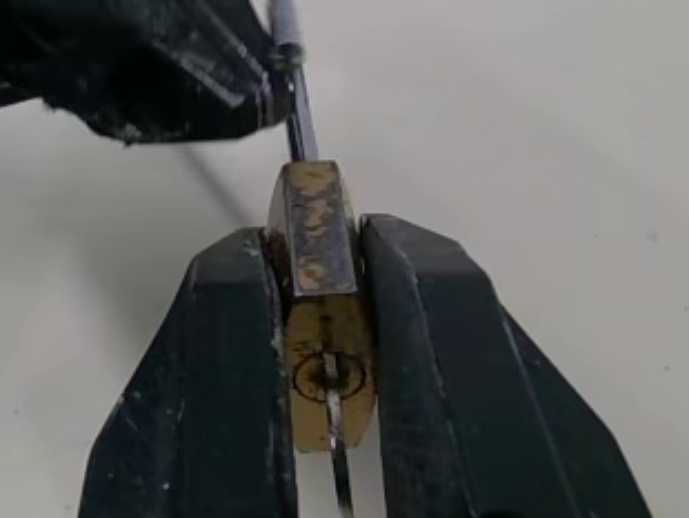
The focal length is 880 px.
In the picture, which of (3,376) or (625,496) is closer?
(625,496)

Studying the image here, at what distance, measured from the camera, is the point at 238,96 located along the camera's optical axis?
98 mm

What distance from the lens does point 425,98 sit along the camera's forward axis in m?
0.299

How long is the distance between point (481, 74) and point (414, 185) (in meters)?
0.057

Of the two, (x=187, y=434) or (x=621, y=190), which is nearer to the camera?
(x=187, y=434)

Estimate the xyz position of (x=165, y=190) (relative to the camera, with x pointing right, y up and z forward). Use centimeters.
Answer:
(-5.9, 2.3, 28.4)

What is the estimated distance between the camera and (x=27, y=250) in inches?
10.81

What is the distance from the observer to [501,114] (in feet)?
0.949

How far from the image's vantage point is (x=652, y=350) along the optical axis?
0.748 feet

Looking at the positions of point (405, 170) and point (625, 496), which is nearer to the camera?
point (625, 496)

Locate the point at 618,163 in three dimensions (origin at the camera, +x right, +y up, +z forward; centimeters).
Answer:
(8.0, 2.9, 27.0)

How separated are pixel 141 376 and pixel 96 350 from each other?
18.2 centimetres

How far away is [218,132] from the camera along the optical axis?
101 millimetres

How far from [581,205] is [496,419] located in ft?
0.660

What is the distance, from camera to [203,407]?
0.221ft

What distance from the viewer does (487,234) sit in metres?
0.257

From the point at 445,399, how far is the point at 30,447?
186mm
